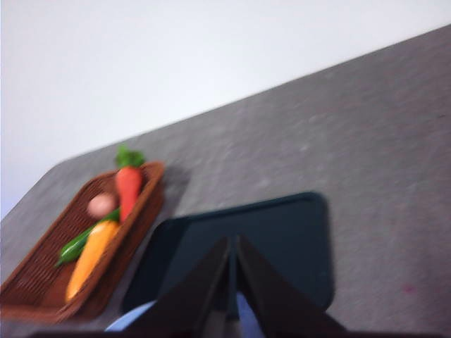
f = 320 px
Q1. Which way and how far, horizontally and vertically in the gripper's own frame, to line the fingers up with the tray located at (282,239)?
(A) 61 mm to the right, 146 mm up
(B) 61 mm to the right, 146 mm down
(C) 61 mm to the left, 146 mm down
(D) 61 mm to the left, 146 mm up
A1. (B) 61 mm to the right, 146 mm down

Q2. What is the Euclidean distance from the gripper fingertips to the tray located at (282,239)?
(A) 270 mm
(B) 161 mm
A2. (A) 270 mm

